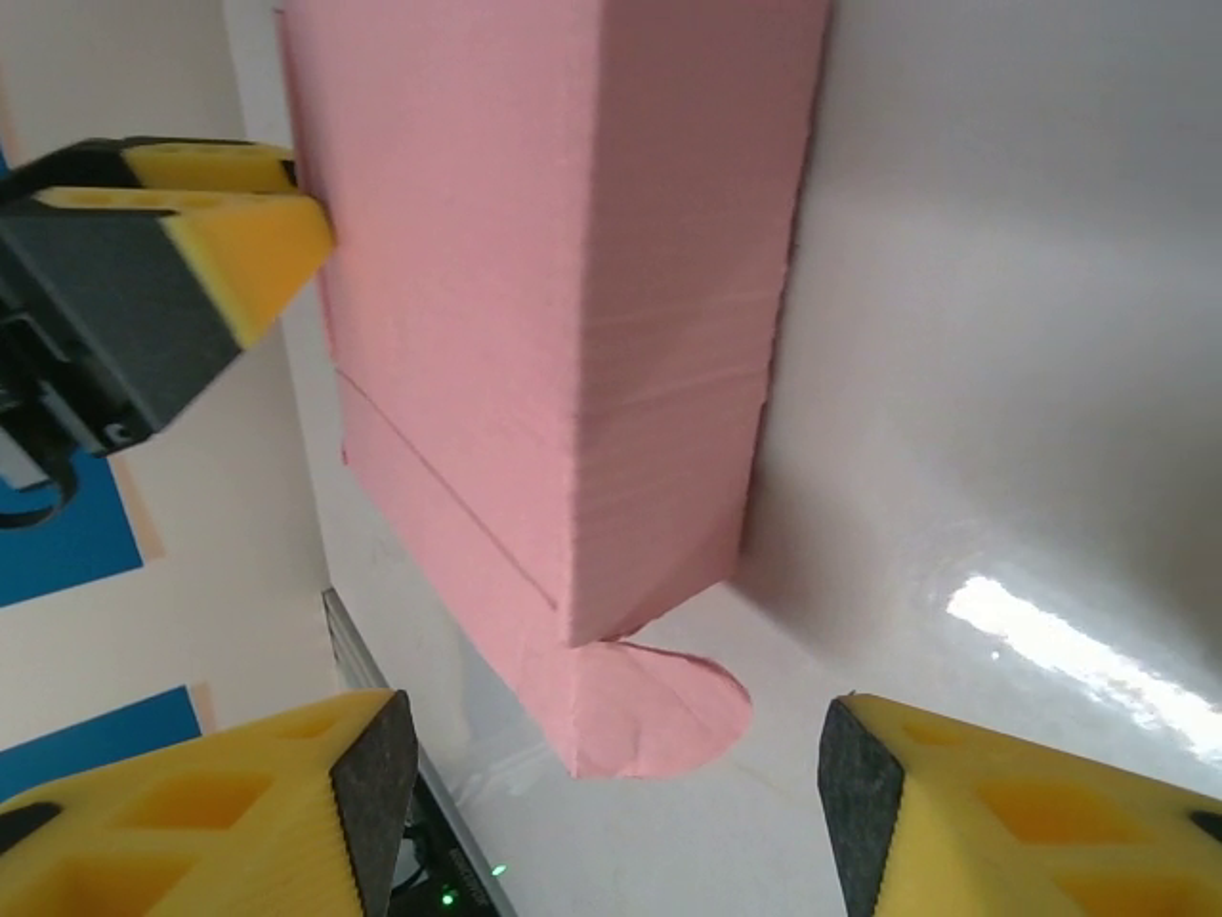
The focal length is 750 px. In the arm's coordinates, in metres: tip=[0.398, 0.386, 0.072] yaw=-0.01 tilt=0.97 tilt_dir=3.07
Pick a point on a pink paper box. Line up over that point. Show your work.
Pink paper box: at (558, 180)
Spot straight below the gripper: (902, 586)
Error right in the image ≈ -0.032 m
Error up in the image ≈ 0.062 m
Image right, in the arm's axes = (cos(yaw), sin(yaw)) = (cos(-0.01), sin(-0.01)) = (1.000, -0.010)
Image up, in the arm's axes = (-sin(yaw), cos(yaw)) = (0.010, 1.000)
Move = error right * image right + error up * image up = -0.032 * (1.000, -0.010) + 0.062 * (0.010, 1.000) = (-0.031, 0.062) m
New position = tip + move = (0.398, 0.386) + (-0.031, 0.062) = (0.367, 0.448) m
Length of the move = sqrt((-0.031)^2 + 0.062^2) = 0.069 m
Already lined up (within 0.02 m)? 0.069 >= 0.02, so no
